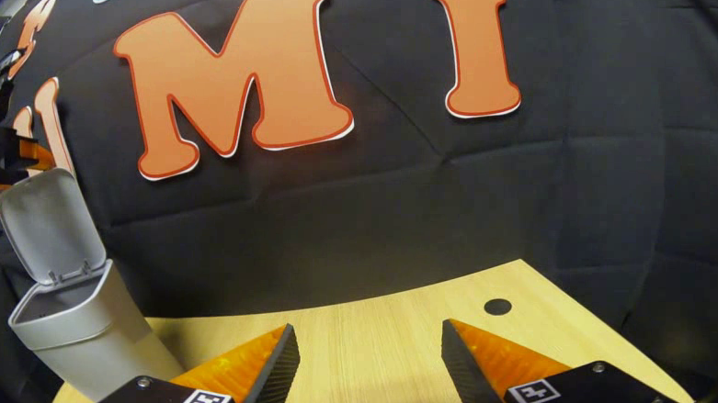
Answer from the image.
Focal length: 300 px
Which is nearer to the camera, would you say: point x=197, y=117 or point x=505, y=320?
point x=197, y=117
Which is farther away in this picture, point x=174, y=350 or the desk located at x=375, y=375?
point x=174, y=350
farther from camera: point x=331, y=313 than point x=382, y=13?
yes
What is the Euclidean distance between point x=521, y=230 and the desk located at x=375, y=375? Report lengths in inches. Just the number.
17
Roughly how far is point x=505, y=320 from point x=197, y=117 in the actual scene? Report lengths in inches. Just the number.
25
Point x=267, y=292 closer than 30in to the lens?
yes
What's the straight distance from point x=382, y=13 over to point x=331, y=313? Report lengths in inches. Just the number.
24
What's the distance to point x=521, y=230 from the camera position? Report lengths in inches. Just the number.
22
